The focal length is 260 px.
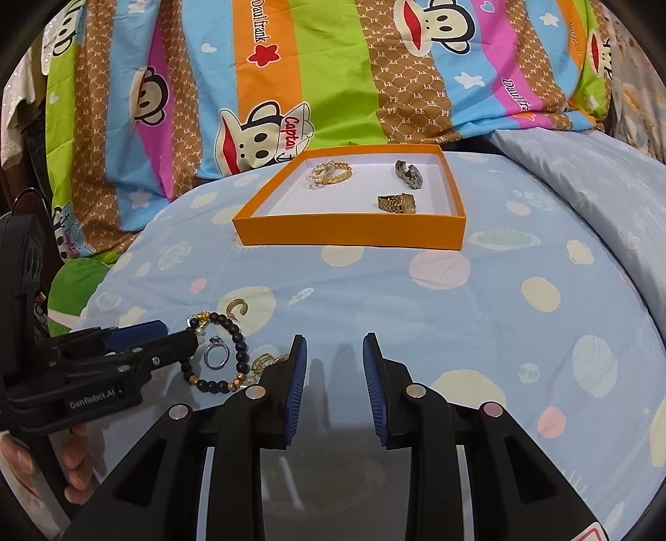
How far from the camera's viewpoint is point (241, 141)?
433 millimetres

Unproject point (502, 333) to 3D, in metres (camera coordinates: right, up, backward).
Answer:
(0.103, -0.033, -0.132)

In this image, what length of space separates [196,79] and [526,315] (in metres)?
0.699

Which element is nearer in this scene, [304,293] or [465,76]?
[304,293]

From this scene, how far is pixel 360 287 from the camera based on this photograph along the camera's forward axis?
18.3cm

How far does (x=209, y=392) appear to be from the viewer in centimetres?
14.1

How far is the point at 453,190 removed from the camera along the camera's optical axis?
0.215 meters

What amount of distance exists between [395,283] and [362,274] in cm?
2.6

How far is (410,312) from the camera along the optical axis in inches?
6.28

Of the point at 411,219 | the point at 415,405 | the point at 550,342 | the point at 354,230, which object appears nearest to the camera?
the point at 415,405

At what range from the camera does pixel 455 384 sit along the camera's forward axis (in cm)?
11.9

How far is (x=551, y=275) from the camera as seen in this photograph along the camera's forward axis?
152 mm

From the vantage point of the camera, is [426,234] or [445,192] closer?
[426,234]

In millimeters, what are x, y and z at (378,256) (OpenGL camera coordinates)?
(35, 19, -202)

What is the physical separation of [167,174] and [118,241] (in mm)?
205

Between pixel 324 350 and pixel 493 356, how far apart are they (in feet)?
0.332

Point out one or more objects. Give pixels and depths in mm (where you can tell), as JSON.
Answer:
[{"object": "bedspread", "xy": [479, 312], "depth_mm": 148}, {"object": "gold watch", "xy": [396, 203], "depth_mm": 239}, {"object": "black bead bracelet", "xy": [239, 341]}, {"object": "gold chain bracelet", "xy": [331, 172]}, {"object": "striped cartoon-monkey quilt", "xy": [333, 63], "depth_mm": 381}, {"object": "gold C-shaped ear cuff", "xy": [236, 309], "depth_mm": 189}]

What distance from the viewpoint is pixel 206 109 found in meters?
0.423
